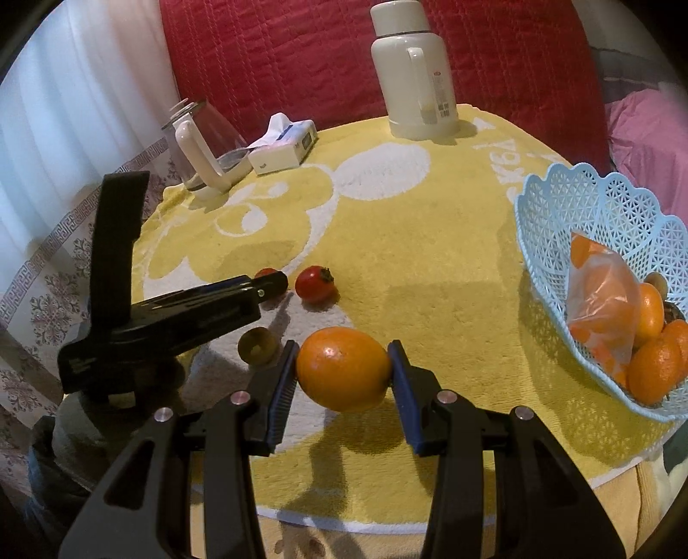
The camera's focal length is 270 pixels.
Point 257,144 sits 0.420 m from the camera.
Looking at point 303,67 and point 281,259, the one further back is point 303,67.
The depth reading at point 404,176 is 0.301 m.
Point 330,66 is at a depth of 0.689 m.
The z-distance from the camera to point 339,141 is 0.451 m.
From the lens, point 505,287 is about 0.168 m away.
